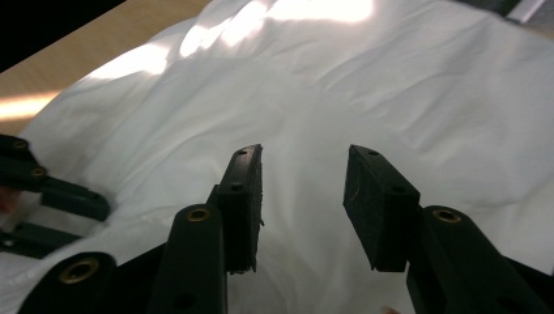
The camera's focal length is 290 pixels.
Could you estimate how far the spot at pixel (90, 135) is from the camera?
0.278 metres
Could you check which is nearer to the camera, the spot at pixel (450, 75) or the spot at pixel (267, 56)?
The spot at pixel (450, 75)
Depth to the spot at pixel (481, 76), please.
0.244 metres
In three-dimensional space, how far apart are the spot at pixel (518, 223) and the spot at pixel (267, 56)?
0.254 metres
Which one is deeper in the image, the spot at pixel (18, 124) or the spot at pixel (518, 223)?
The spot at pixel (18, 124)
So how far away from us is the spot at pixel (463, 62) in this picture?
0.256 metres
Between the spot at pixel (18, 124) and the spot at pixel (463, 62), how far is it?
0.454 metres
